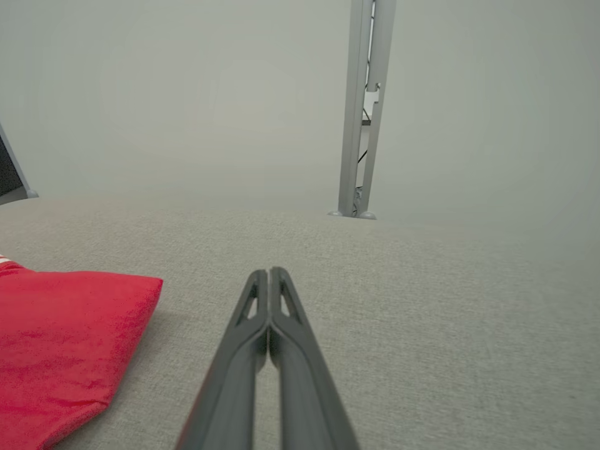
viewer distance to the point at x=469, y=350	9 in
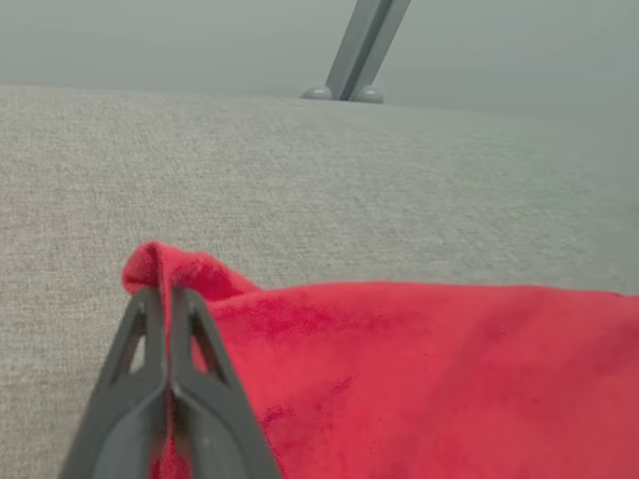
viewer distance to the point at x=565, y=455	7 in
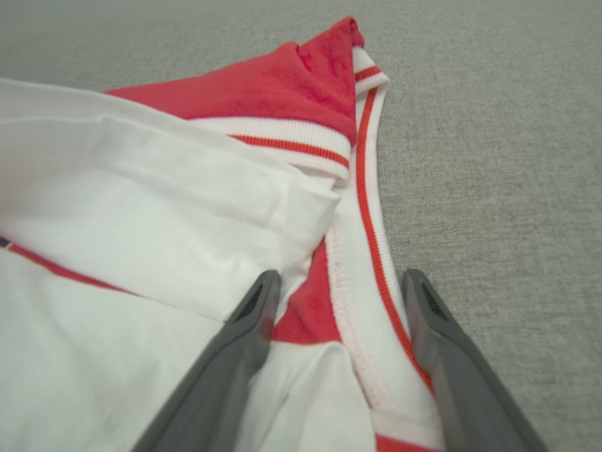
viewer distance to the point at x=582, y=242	3 in
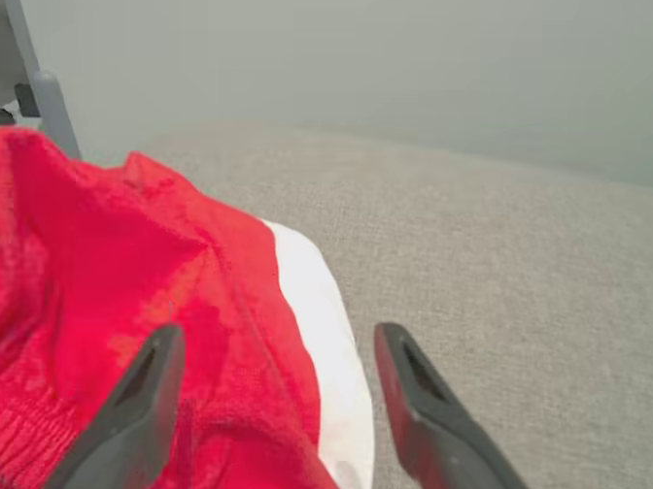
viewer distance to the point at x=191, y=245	5 in
